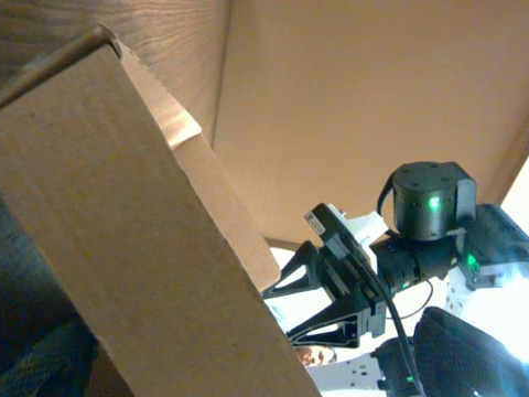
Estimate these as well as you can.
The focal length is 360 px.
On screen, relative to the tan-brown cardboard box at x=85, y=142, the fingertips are lower.
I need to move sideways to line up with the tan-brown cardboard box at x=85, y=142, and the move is 3 cm left.
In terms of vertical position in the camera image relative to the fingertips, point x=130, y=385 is further down.
